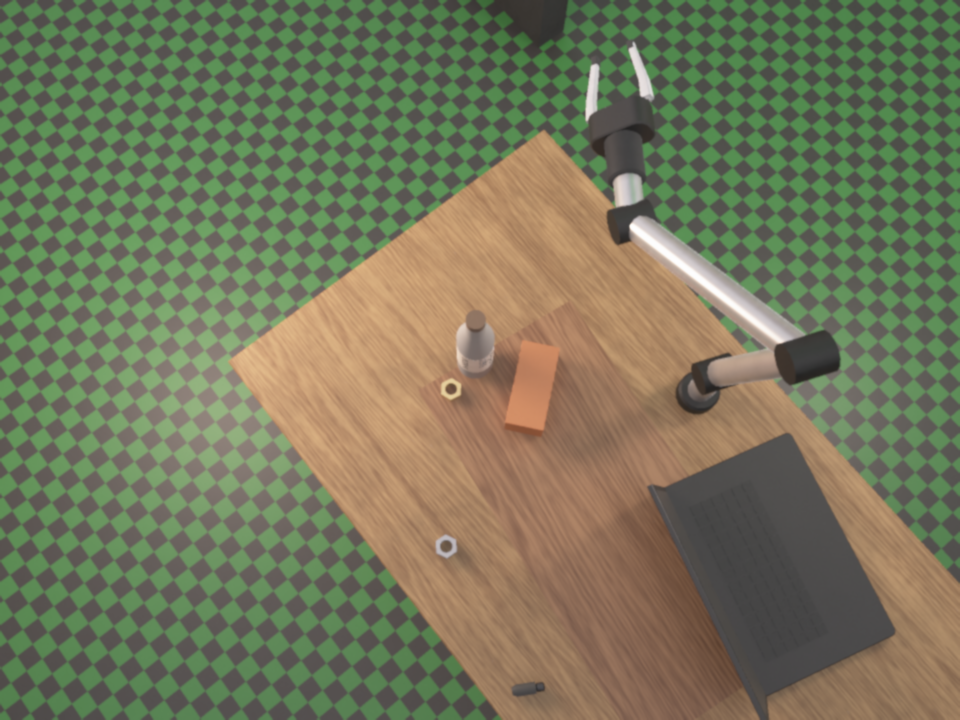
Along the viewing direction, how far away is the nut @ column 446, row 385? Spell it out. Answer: One hundred sixty-three centimetres
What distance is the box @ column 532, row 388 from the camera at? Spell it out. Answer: One hundred fifty-nine centimetres
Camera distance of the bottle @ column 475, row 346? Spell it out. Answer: One hundred forty-nine centimetres
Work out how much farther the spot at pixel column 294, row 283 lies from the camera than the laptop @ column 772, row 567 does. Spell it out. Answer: Eighty-seven centimetres
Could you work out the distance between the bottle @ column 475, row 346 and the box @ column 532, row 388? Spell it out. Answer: Fifteen centimetres
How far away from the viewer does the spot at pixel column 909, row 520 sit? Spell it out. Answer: Two hundred twenty-eight centimetres
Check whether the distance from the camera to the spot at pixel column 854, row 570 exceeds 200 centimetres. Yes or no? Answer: No
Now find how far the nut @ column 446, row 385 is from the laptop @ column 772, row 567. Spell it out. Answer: Sixty centimetres
